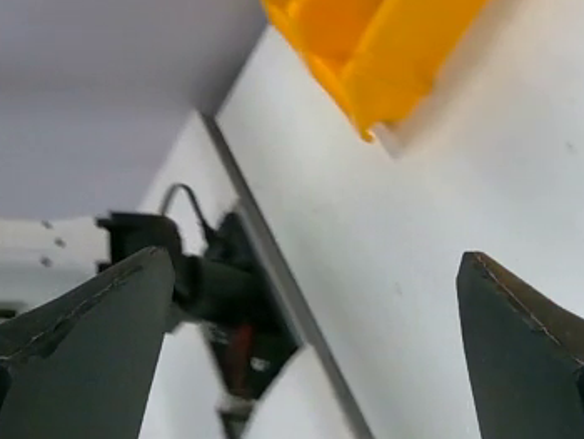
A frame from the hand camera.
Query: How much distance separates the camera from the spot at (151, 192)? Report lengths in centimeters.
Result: about 88.1 centimeters
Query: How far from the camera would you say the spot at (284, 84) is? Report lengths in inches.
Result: about 26.9 inches
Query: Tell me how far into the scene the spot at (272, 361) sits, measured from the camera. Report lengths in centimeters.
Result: about 57.7 centimeters
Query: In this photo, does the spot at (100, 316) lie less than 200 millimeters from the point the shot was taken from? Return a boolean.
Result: true
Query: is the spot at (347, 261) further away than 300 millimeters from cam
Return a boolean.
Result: true
